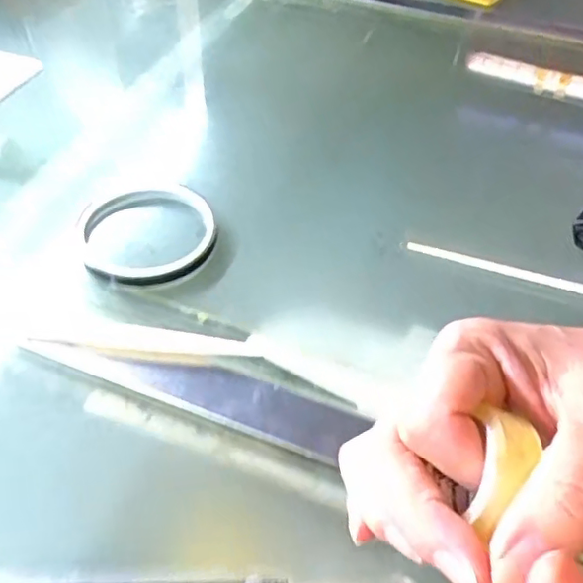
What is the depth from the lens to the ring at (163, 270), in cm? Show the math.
Opposite edges: (77, 233), (217, 233)
Real size across the line of sight ~ 8.7 cm
Size in the image = 217 - 77 = 140 px
Focal length ~ 600 px
Depth = focal length * real size / size in the image = 600 * 8.7 / 140 = 37.3 cm
